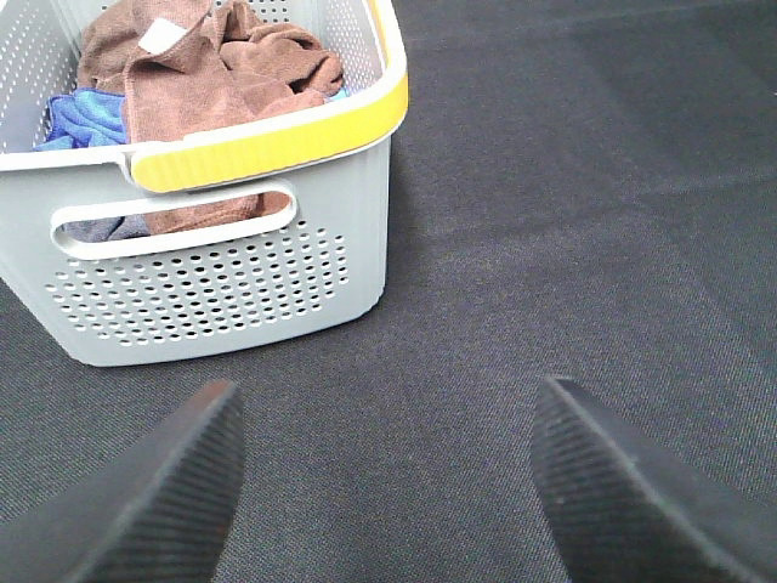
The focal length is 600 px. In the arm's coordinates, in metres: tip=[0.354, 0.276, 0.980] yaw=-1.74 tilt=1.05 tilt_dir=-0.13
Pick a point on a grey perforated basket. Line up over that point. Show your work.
Grey perforated basket: pixel (220, 298)
Where the gripper would land: below the picture
Offset right in the picture ~ -0.110 m
Offset up in the picture ~ 0.165 m
Picture right, in the arm's axes = (cos(yaw), sin(yaw)) = (cos(-1.74), sin(-1.74)) = (-0.168, -0.986)
Picture up, in the arm's axes = (-sin(yaw), cos(yaw)) = (0.986, -0.168)
Move = offset right * picture right + offset up * picture up = -0.110 * (-0.168, -0.986) + 0.165 * (0.986, -0.168) = (0.181, 0.081) m
Goal = tip + move = (0.354, 0.276) + (0.181, 0.081) = (0.535, 0.357) m
Length of the move = sqrt(0.181**2 + 0.081**2) = 0.198 m
Lined up already (within 0.02 m)? 0.198 >= 0.02, so no
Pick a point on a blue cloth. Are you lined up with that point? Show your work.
Blue cloth: pixel (86, 119)
Where the gripper would land: below the picture
Offset right in the picture ~ -0.239 m
Offset up in the picture ~ 0.328 m
Picture right, in the arm's axes = (cos(yaw), sin(yaw)) = (cos(-1.74), sin(-1.74)) = (-0.168, -0.986)
Picture up, in the arm's axes = (-sin(yaw), cos(yaw)) = (0.986, -0.168)
Move = offset right * picture right + offset up * picture up = -0.239 * (-0.168, -0.986) + 0.328 * (0.986, -0.168) = (0.364, 0.181) m
Goal = tip + move = (0.354, 0.276) + (0.364, 0.181) = (0.718, 0.457) m
Length of the move = sqrt(0.364**2 + 0.181**2) = 0.407 m
Lined up (within 0.02 m)? 0.407 >= 0.02, so no
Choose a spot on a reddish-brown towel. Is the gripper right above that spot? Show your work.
Reddish-brown towel: pixel (169, 91)
Where the gripper would land: below the picture
Offset right in the picture ~ -0.168 m
Offset up in the picture ~ 0.329 m
Picture right, in the arm's axes = (cos(yaw), sin(yaw)) = (cos(-1.74), sin(-1.74)) = (-0.168, -0.986)
Picture up, in the arm's axes = (-sin(yaw), cos(yaw)) = (0.986, -0.168)
Move = offset right * picture right + offset up * picture up = -0.168 * (-0.168, -0.986) + 0.329 * (0.986, -0.168) = (0.353, 0.110) m
Goal = tip + move = (0.354, 0.276) + (0.353, 0.110) = (0.707, 0.386) m
Length of the move = sqrt(0.353**2 + 0.110**2) = 0.370 m
Lined up (within 0.02 m)? 0.370 >= 0.02, so no
